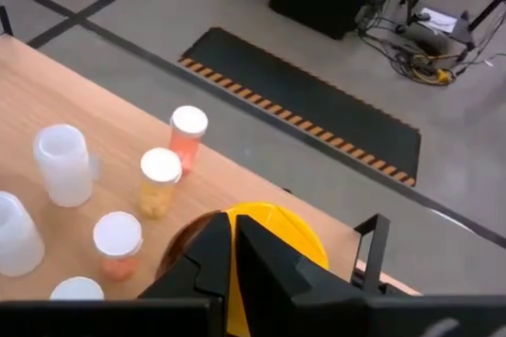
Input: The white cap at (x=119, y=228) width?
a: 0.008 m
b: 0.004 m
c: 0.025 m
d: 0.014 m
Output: c
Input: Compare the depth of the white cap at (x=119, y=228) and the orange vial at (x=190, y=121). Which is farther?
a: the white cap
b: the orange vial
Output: b
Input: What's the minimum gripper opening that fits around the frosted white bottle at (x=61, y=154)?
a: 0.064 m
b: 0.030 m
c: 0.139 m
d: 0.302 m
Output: b
